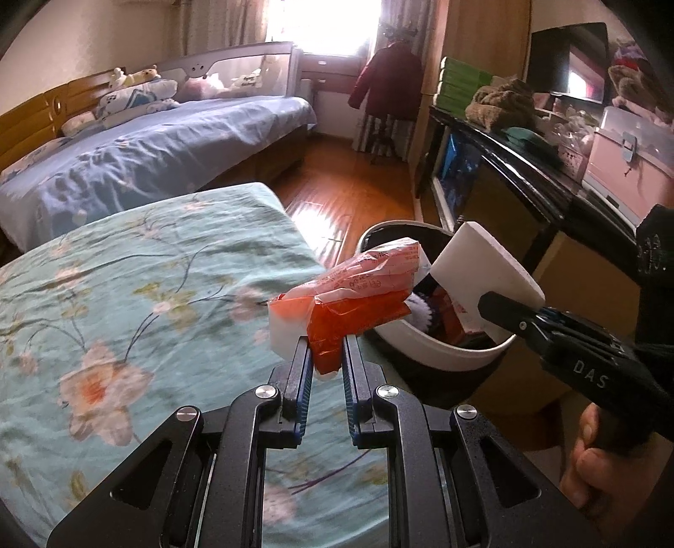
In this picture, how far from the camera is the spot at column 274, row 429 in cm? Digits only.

6.6

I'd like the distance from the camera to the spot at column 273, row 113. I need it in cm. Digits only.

112.4

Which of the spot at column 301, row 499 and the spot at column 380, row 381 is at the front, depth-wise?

spot at column 380, row 381

